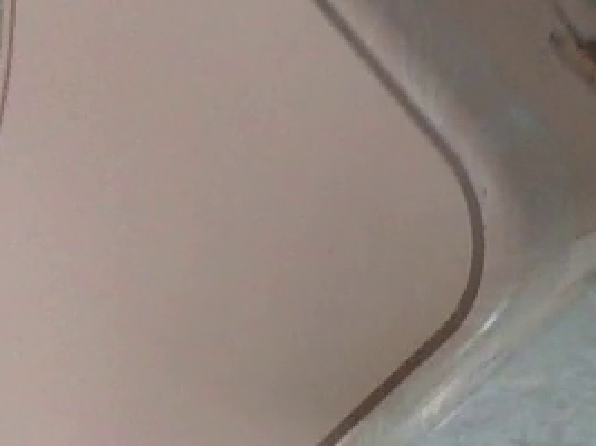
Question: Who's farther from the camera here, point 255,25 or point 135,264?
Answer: Point 135,264.

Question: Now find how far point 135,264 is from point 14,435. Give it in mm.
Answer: 48 mm.

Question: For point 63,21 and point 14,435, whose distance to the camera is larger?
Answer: Point 14,435.

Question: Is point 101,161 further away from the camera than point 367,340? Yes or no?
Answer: Yes.

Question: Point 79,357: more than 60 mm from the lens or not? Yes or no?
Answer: Yes.

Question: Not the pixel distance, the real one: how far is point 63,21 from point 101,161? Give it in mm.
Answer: 19 mm.

